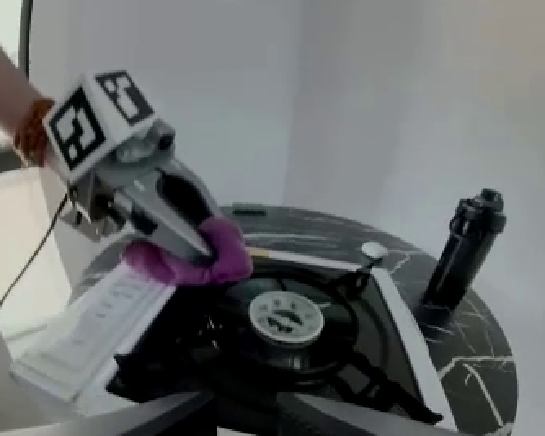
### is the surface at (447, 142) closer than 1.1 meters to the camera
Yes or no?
Yes

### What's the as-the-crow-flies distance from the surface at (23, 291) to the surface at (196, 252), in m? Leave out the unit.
1.286

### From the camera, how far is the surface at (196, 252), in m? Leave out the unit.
0.203

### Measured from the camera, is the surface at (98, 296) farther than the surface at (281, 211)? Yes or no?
No

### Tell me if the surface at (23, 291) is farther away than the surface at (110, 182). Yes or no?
Yes

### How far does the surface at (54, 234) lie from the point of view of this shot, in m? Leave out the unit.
0.596

